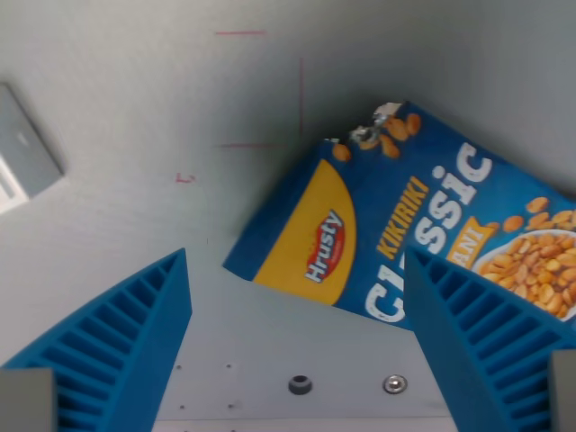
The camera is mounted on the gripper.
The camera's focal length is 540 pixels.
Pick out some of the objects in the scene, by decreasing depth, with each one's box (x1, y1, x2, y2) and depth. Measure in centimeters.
blue peanut snack bag: [224, 103, 576, 329], 32.2 cm
white plastic box: [0, 84, 62, 213], 30.9 cm

